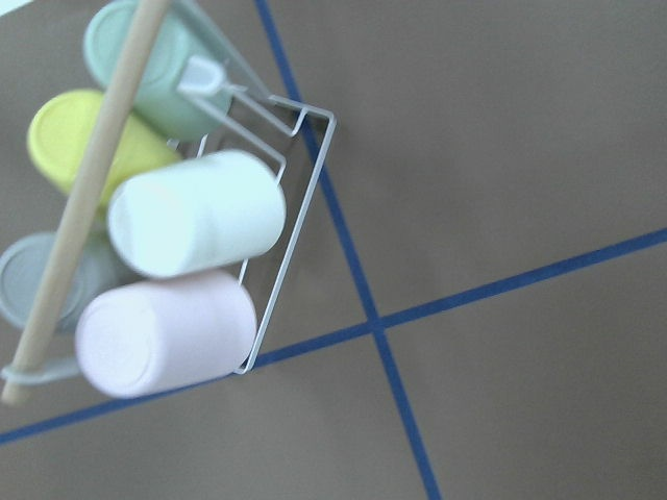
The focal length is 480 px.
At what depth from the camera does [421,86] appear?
15.48 inches

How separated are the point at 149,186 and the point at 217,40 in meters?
0.10

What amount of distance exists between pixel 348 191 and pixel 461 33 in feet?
0.51

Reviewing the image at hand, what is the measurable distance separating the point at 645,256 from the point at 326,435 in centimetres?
27.7

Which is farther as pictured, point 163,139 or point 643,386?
point 643,386

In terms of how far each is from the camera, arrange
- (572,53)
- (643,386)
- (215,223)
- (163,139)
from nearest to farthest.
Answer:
(215,223)
(163,139)
(643,386)
(572,53)

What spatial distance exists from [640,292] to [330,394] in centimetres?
24.5

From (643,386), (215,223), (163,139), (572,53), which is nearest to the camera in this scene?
(215,223)

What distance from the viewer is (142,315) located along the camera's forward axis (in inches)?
9.63

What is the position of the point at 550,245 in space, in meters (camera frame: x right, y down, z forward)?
(0.164, -0.006, 0.368)

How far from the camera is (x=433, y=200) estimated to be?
15.18 inches

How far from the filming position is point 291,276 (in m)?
0.40

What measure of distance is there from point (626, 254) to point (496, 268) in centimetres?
9.3

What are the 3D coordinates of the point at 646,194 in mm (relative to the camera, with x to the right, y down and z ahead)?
(232, -43, 358)

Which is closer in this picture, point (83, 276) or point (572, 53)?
point (83, 276)

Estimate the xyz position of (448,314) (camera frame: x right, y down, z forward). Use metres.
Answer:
(0.089, 0.048, 0.378)

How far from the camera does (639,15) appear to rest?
1.205ft

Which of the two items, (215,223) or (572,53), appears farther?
(572,53)

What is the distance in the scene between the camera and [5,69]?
0.47 meters

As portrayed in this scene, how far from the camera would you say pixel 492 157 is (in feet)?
1.25

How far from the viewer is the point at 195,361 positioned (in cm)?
26.7

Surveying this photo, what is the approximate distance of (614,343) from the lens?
1.166 feet

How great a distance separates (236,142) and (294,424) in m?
0.24
